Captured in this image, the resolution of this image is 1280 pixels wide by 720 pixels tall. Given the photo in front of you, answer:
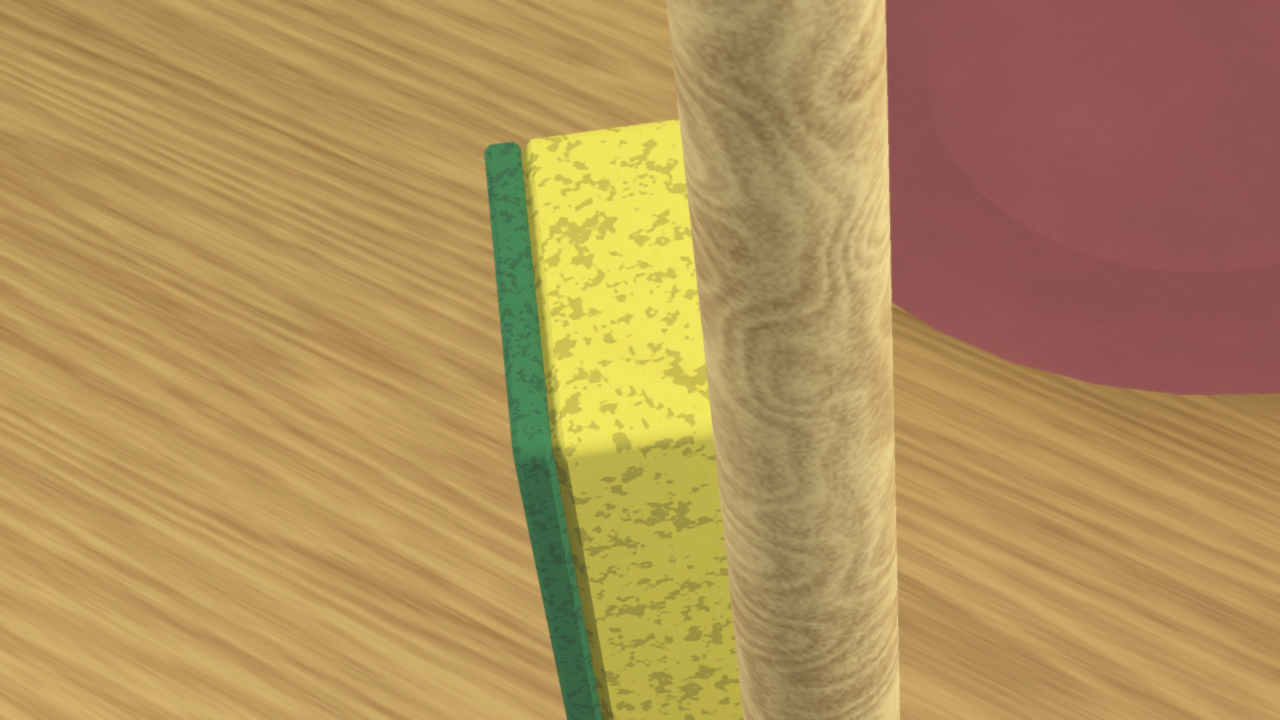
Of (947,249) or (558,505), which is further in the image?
(947,249)

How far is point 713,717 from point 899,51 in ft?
1.13

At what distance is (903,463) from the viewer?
70.2 cm

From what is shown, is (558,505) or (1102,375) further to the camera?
(1102,375)

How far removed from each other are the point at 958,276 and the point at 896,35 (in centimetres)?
9.7

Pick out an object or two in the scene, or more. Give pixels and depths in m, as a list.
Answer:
- sponge (614, 421): 0.417 m

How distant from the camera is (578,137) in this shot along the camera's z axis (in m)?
0.46

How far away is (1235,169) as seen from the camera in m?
0.75

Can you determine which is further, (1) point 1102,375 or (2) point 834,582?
(1) point 1102,375

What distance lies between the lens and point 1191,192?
744mm

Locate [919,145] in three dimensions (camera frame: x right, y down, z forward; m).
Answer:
(0.077, -0.059, 0.760)

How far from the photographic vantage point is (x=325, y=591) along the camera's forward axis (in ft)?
2.27

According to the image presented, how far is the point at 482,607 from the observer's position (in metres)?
0.69

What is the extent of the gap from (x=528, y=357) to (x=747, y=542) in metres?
0.14

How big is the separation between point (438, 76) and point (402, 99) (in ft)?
0.04

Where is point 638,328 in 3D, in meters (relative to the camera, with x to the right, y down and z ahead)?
(0.000, -0.005, 0.428)

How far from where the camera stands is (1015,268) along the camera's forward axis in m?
0.73

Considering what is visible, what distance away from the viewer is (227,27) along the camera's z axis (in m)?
0.82
